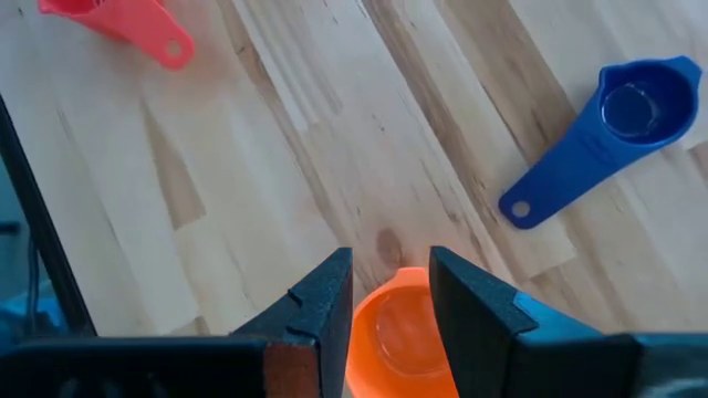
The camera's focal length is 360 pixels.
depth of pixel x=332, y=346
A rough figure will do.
Depth: 3 inches.
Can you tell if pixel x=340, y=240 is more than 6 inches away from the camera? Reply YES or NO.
YES.
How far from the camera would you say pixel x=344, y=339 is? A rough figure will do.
Pixel x=344, y=339 sits about 3 inches away.
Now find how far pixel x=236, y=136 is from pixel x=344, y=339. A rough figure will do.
The distance is about 9 inches.
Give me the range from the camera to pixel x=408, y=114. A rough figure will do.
I'd say 10 inches.
